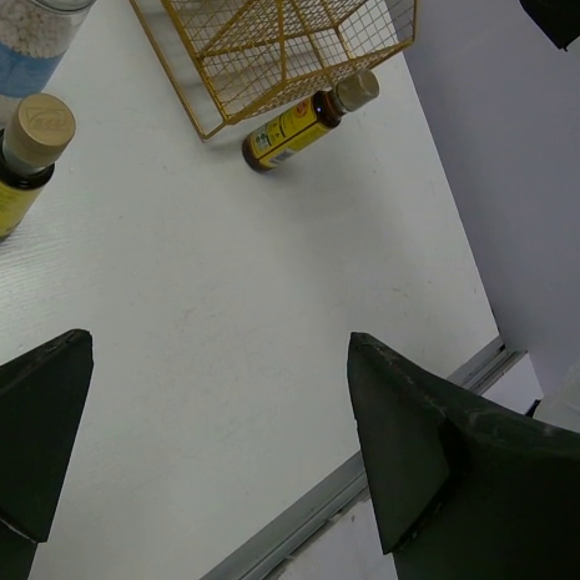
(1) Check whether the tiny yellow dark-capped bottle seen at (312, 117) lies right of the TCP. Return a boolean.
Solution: true
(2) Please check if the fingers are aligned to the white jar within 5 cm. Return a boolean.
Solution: false
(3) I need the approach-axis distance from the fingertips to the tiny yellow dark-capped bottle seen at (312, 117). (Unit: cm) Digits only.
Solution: 31.7
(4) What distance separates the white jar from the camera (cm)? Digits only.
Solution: 27.2
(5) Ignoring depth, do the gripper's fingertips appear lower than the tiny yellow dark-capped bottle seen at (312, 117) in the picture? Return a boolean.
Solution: true
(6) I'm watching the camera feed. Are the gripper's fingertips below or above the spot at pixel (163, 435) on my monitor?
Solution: above
